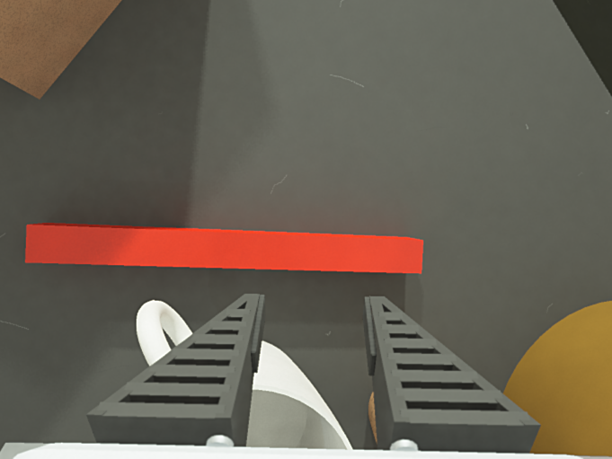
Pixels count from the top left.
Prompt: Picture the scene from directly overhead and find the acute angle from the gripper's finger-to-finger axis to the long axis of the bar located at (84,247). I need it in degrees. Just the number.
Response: 2

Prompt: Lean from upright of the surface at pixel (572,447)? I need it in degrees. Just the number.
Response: 0

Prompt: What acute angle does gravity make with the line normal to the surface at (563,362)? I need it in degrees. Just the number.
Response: 90

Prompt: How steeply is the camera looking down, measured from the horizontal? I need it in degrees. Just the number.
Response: 80

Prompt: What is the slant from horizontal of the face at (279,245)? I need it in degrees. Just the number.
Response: 0

